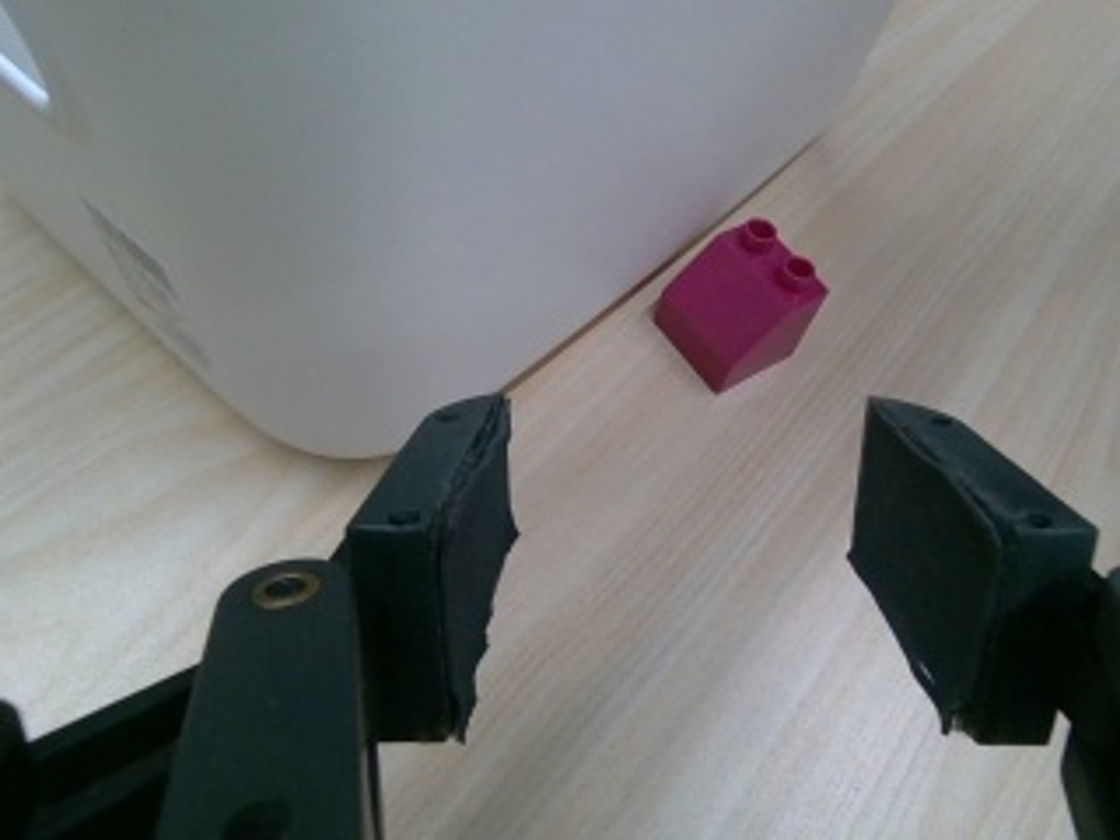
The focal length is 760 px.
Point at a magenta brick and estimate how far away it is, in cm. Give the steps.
Location: (743, 299)
Edge pixels: (687, 360), (794, 254)
Size in the image = sqrt((794 - 687)^2 + (360 - 254)^2) = 151 px
True size: about 4.2 cm
Distance = focal length * true size / size in the image = 760 * 4.2 / 151 = 21.1 cm
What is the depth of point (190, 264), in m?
0.126
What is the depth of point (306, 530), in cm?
17.6
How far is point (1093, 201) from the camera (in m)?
0.307
